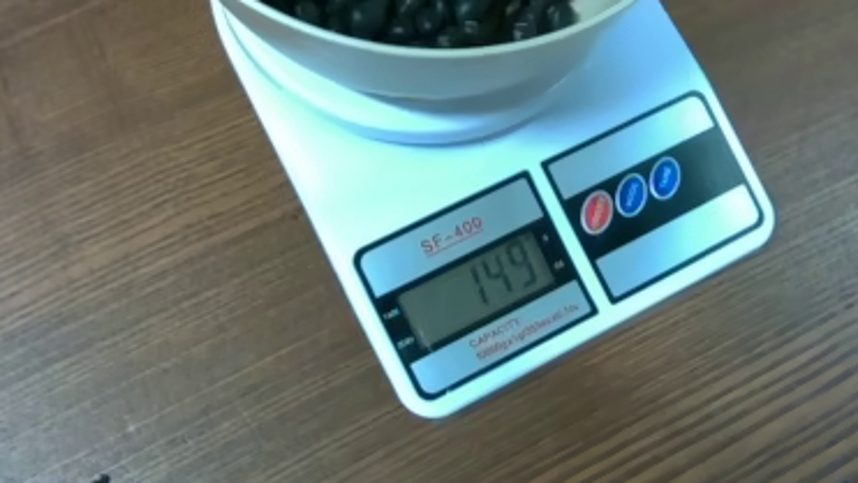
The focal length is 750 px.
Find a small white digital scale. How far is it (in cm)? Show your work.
Location: (512, 239)
Endpoints: (311, 218), (677, 35)
Size in pixels = √((677 - 311)² + (218 - 35)²) = 409 px
Real size ≈ 14.9 cm
Depth = focal length × real size / size in pixels = 750 × 14.9 / 409 = 27.3 cm
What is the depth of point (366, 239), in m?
0.249
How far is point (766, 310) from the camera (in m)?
0.284
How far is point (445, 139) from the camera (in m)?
0.253
